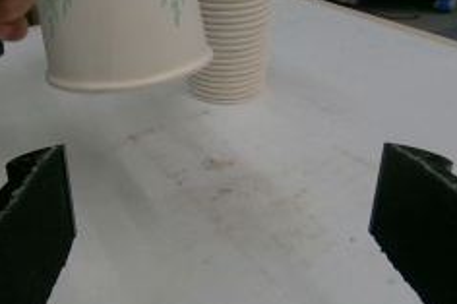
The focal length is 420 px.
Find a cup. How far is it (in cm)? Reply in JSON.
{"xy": [119, 12], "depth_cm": 14.2}
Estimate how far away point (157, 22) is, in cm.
14.7
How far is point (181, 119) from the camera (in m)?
0.347
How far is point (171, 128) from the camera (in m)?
0.336
